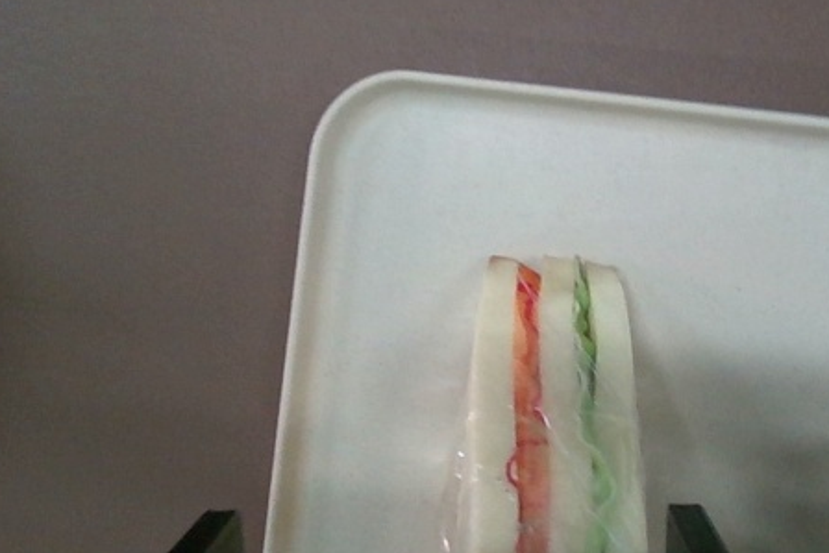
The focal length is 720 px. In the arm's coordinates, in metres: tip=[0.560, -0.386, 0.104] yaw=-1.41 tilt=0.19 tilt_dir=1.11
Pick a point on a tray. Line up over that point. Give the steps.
Tray: at (796, 282)
Spot straight below the gripper: (476, 441)
Offset right in the image ≈ 0.099 m
Offset up in the image ≈ 0.037 m
Image right, in the arm's axes = (cos(yaw), sin(yaw)) = (cos(-1.41), sin(-1.41)) = (0.160, -0.987)
Image up, in the arm's axes = (-sin(yaw), cos(yaw)) = (0.987, 0.160)
Move = offset right × image right + offset up × image up = 0.099 × (0.160, -0.987) + 0.037 × (0.987, 0.160) = (0.052, -0.092) m
Goal = tip + move = (0.560, -0.386) + (0.052, -0.092) = (0.612, -0.478) m
Distance to move = √(0.052² + (-0.092)²) = 0.106 m
Lined up before moving (within 0.02 m)? 0.106 ≥ 0.02, so no
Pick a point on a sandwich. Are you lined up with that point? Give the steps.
Sandwich: at (556, 487)
Spot straight below the gripper: (476, 441)
Offset right in the image ≈ 0.022 m
Offset up in the image ≈ -0.010 m
Image right, in the arm's axes = (cos(yaw), sin(yaw)) = (cos(-1.41), sin(-1.41)) = (0.160, -0.987)
Image up, in the arm's axes = (-sin(yaw), cos(yaw)) = (0.987, 0.160)
Move = offset right × image right + offset up × image up = 0.022 × (0.160, -0.987) + (-0.010) × (0.987, 0.160) = (-0.006, -0.023) m
Goal = tip + move = (0.560, -0.386) + (-0.006, -0.023) = (0.554, -0.409) m
Distance to move = √((-0.006)² + (-0.023)²) = 0.024 m
Lined up (within 0.02 m)? 0.024 ≥ 0.02, so no
